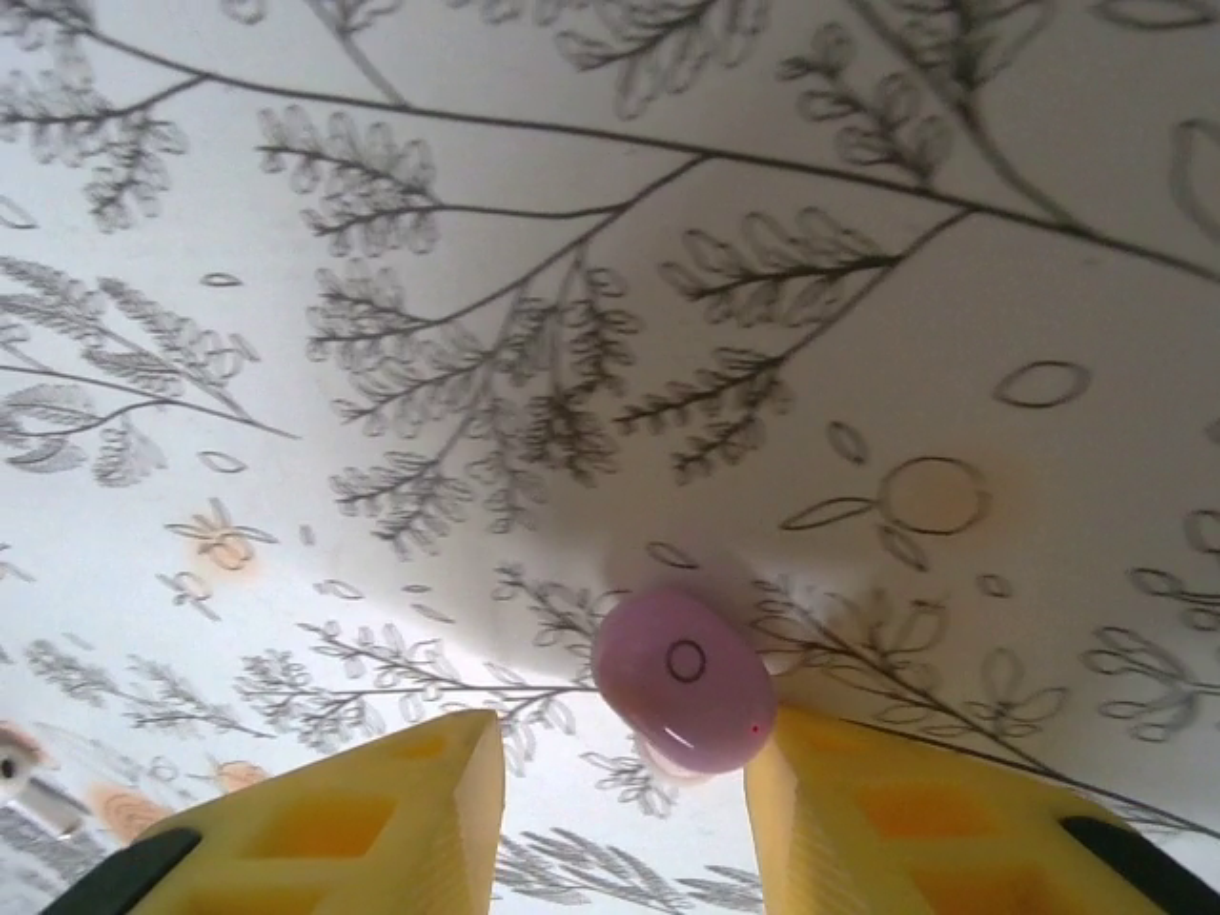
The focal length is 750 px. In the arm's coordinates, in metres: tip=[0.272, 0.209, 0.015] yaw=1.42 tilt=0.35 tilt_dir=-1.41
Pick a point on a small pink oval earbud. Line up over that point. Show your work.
Small pink oval earbud: pixel (675, 668)
Where the gripper would land: (638, 706)
Gap right in the image ≈ 0.006 m
Gap up in the image ≈ 0.018 m
Image right, in the arm's axes = (cos(yaw), sin(yaw)) = (cos(1.42), sin(1.42)) = (0.150, 0.989)
Image up, in the arm's axes = (-sin(yaw), cos(yaw)) = (-0.989, 0.150)
Move = gap right × image right + gap up × image up = 0.006 × (0.150, 0.989) + 0.018 × (-0.989, 0.150) = (-0.017, 0.009) m
Goal = tip + move = (0.272, 0.209) + (-0.017, 0.009) = (0.255, 0.218) m
Length of the move = √((-0.017)² + 0.009²) = 0.019 m
Lined up before moving (within 0.02 m)? 0.019 < 0.02, so yes
